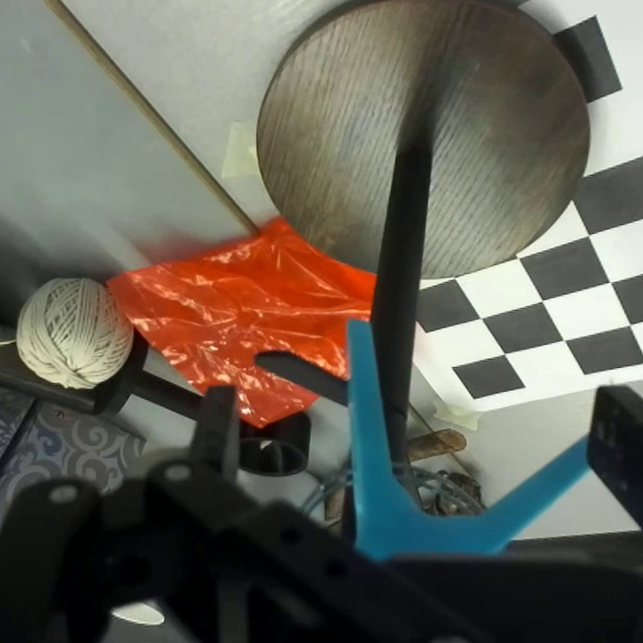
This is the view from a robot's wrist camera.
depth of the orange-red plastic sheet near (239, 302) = 427 mm
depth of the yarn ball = 437 mm
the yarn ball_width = 75 mm
